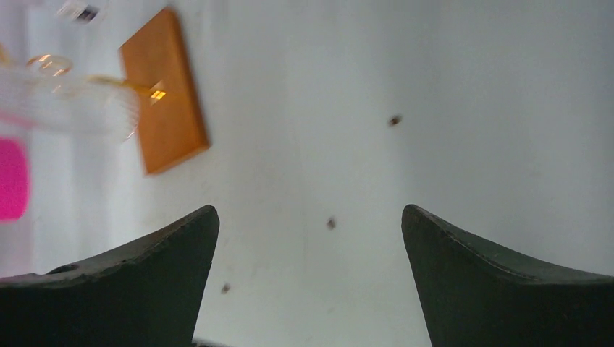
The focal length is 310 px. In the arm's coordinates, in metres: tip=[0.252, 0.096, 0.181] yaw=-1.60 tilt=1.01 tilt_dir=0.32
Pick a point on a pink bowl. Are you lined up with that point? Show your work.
Pink bowl: pixel (14, 160)
Going straight down, the gripper lands at: (396, 196)
Error right in the picture ≈ -0.299 m
Error up in the picture ≈ 0.037 m
Picture right, in the arm's axes = (cos(yaw), sin(yaw)) = (cos(-1.60), sin(-1.60)) = (-0.029, -1.000)
Picture up, in the arm's axes = (-sin(yaw), cos(yaw)) = (1.000, -0.029)
Move = error right × picture right + error up × picture up = -0.299 × (-0.029, -1.000) + 0.037 × (1.000, -0.029) = (0.046, 0.298) m
Goal = tip + move = (0.252, 0.096) + (0.046, 0.298) = (0.298, 0.394) m
Length of the move = √(0.046² + 0.298²) = 0.302 m
Lined up (within 0.02 m)? 0.302 ≥ 0.02, so no
